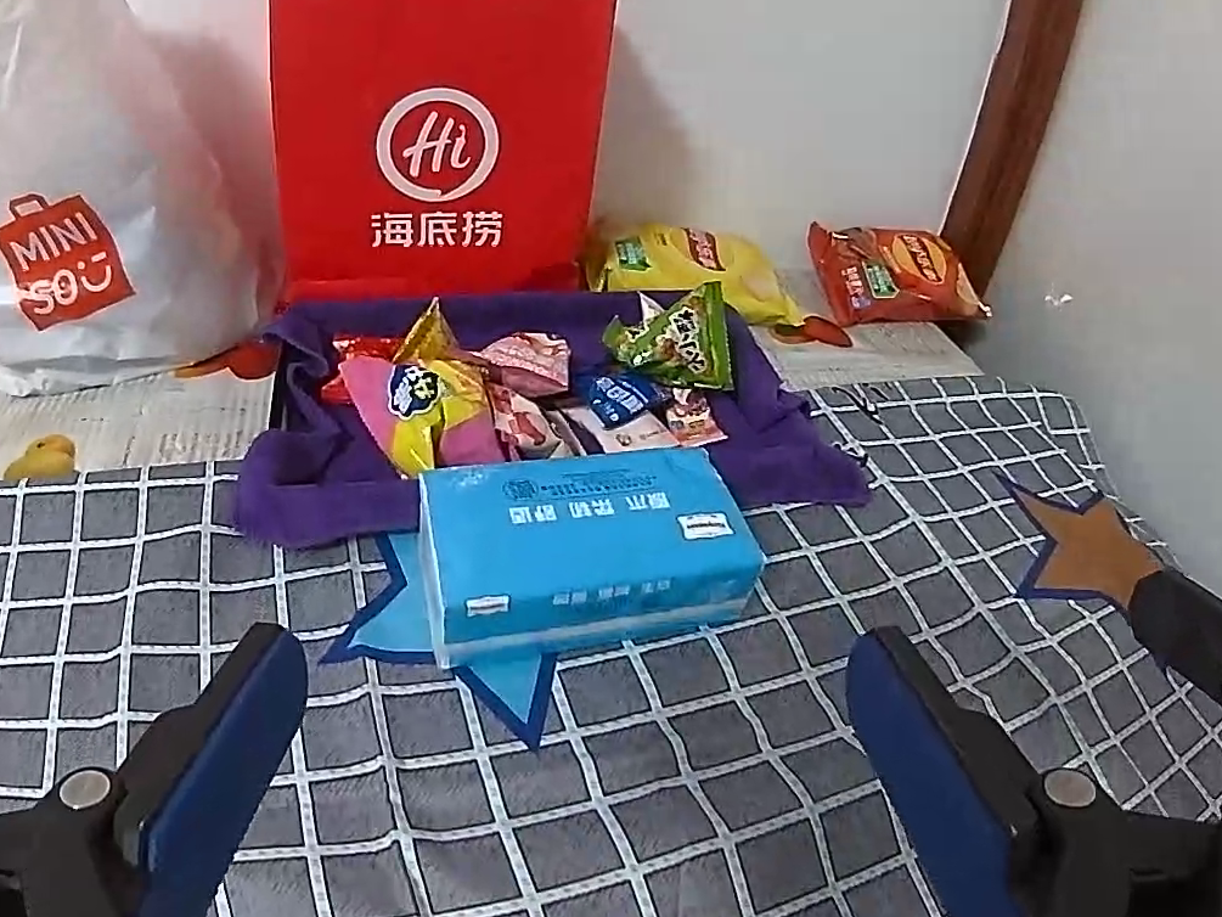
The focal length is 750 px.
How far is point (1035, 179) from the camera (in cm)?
65.7
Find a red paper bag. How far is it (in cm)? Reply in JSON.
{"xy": [438, 103], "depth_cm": 46.2}
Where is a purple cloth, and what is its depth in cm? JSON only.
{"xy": [322, 455], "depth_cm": 43.3}
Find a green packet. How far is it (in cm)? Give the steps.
Position in the image: (681, 346)
Edge pixels: (606, 347), (728, 334)
Apparent size = sqrt((728 - 606)^2 + (347 - 334)^2) = 123 px
Physical size: about 8.0 cm
Distance = focal length * physical size / apparent size = 750 * 8.0 / 123 = 48.8 cm
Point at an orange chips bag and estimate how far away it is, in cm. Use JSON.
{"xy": [877, 274], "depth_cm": 67.6}
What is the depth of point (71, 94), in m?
0.337
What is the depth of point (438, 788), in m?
0.292
